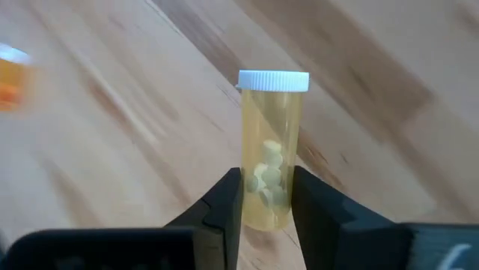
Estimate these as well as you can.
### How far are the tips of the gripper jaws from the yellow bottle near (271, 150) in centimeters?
1.9 cm away.

